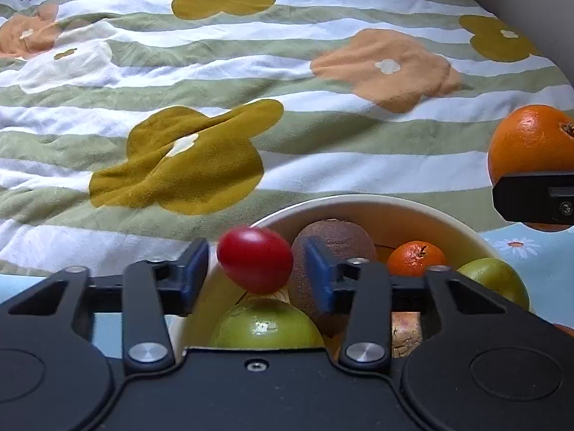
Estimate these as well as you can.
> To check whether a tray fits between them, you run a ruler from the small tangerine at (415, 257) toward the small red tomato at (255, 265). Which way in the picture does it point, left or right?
left
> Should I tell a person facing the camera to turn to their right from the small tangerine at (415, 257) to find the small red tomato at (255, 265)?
yes
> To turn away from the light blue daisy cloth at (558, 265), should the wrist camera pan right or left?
left
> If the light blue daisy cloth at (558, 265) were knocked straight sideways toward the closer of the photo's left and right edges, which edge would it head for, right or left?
right
